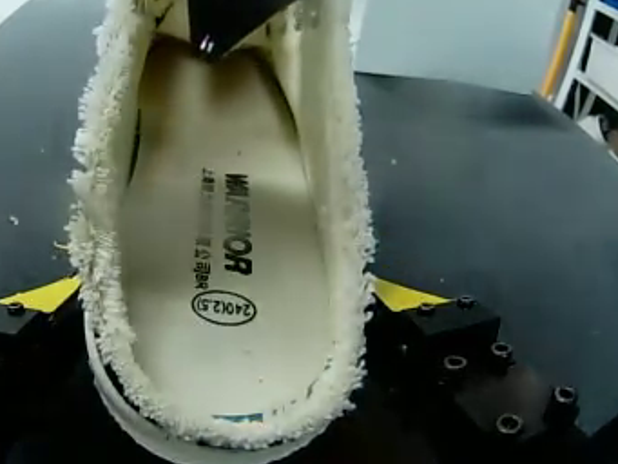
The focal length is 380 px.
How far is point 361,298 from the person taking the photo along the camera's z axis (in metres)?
0.089

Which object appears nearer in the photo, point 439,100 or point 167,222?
point 167,222

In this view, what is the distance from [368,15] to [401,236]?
0.212m

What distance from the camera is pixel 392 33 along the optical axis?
0.306 metres

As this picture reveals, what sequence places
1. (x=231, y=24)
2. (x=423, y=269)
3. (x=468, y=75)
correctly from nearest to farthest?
(x=231, y=24)
(x=423, y=269)
(x=468, y=75)

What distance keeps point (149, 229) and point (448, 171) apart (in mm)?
186

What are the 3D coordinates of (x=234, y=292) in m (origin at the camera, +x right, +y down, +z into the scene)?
(-0.020, 0.018, 0.106)

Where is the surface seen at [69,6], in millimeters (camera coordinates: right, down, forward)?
(-283, -266, 333)

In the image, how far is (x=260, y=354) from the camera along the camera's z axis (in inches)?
3.62

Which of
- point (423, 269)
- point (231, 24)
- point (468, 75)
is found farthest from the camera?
point (468, 75)

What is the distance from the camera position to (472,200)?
0.705 feet

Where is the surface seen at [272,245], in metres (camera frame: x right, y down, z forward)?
(-0.012, 0.004, 0.125)

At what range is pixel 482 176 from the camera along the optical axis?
239 millimetres

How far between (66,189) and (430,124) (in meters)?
0.251

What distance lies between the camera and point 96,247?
7.5 centimetres

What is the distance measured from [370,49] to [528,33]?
0.227m

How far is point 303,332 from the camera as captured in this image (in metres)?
0.101

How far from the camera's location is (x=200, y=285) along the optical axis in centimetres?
10.5

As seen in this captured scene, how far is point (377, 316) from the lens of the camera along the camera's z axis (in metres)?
0.098

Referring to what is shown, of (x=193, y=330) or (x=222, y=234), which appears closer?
(x=193, y=330)

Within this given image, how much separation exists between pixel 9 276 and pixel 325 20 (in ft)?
0.463

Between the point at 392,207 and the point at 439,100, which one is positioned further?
the point at 439,100
